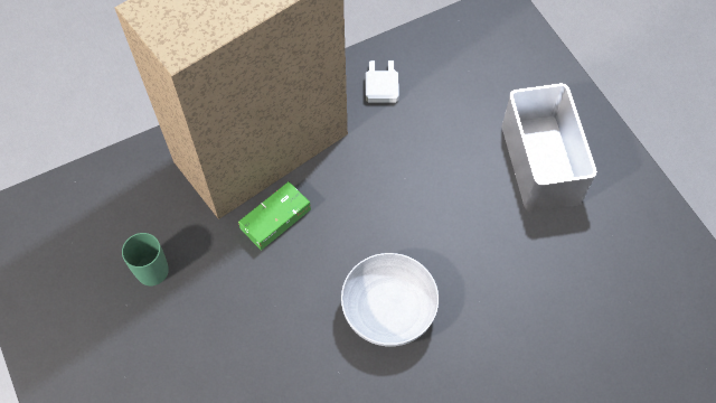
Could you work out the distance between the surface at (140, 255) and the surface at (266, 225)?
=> 0.132 metres.
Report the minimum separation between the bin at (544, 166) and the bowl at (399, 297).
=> 0.137 metres.
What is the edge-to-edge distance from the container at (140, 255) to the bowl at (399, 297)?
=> 0.180 metres.
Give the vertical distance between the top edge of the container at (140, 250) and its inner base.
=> 0.048 metres.
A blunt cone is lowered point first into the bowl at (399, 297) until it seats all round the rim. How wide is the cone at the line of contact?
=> 0.092 metres.
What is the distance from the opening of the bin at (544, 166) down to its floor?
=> 0.058 metres.
